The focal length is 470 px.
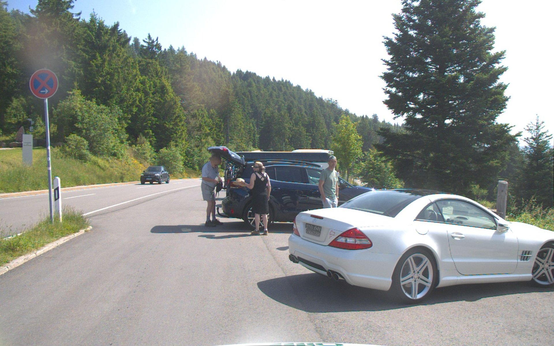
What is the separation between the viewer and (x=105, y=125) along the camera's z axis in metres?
51.1

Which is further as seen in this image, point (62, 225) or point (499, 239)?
point (62, 225)

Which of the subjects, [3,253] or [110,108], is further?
[110,108]

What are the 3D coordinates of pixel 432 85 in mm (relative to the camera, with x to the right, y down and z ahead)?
(6064, -3252, 18764)

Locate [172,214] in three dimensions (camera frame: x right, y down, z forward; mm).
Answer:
(-3387, 1297, 14422)

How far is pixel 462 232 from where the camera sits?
5919 mm

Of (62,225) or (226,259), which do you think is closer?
(226,259)

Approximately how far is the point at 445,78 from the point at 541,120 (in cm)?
1326

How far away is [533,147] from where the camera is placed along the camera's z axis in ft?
94.4

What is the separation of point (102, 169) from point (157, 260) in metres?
42.3

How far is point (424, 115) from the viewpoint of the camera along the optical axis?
63.8 feet

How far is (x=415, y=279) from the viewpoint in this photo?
18.5 ft

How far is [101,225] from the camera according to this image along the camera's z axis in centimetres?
1167

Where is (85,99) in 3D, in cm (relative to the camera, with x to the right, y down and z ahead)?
(-2427, -833, 5757)

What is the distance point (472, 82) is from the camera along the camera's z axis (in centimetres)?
1856

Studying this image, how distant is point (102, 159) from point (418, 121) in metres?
41.1

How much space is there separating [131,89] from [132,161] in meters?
14.7

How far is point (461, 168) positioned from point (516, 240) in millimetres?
12808

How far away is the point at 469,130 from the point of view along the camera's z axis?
18269 mm

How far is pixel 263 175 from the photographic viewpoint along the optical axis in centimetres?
1049

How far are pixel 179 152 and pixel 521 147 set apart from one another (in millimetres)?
54527

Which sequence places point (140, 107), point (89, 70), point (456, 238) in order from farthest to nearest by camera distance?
point (140, 107), point (89, 70), point (456, 238)

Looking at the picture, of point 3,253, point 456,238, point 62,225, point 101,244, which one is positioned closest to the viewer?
point 456,238
